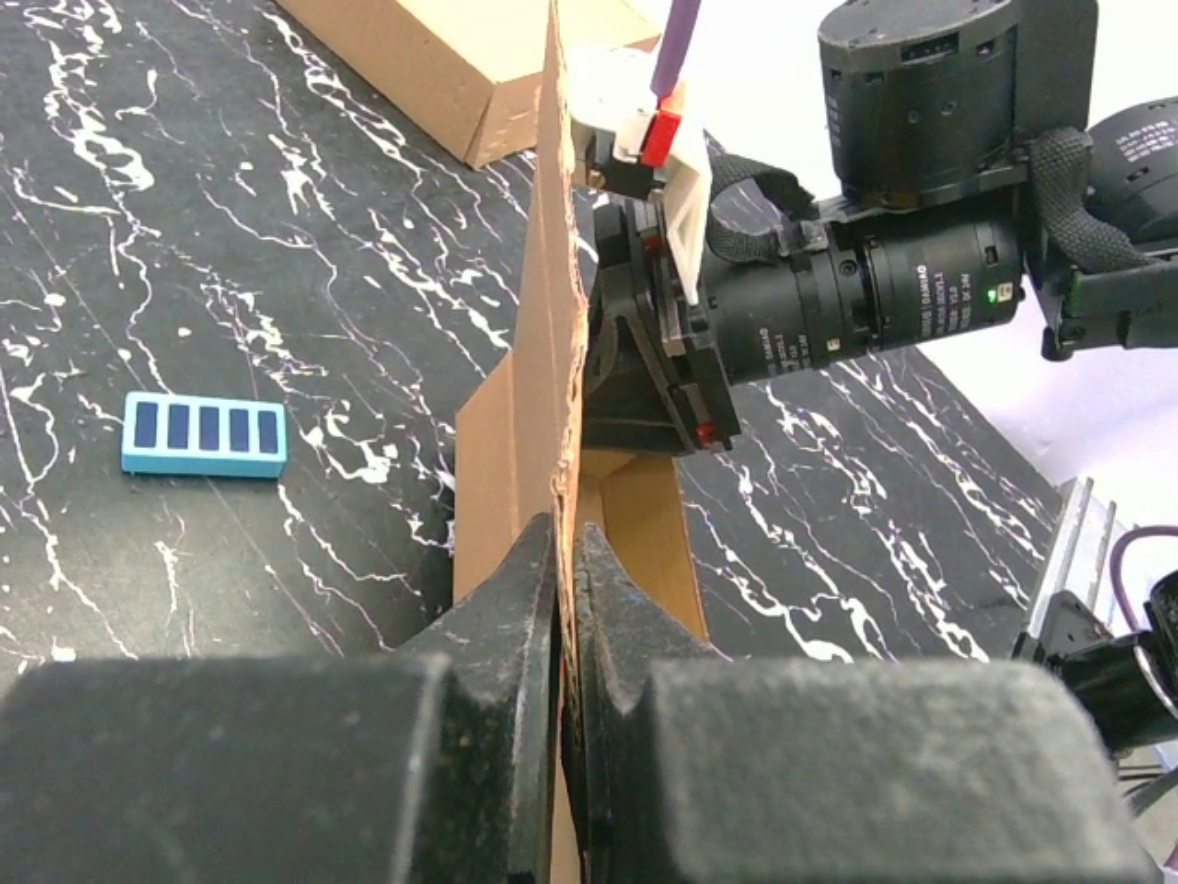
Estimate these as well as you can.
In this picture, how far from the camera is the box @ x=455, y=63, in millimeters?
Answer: The box @ x=455, y=63 sits 447 mm from the camera.
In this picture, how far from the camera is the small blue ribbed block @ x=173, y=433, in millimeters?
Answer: The small blue ribbed block @ x=173, y=433 sits 275 mm from the camera.
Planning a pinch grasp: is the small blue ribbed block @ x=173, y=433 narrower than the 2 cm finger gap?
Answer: no
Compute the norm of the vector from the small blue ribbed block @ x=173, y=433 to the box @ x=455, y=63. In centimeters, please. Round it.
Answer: The vector from the small blue ribbed block @ x=173, y=433 to the box @ x=455, y=63 has a length of 30 cm.
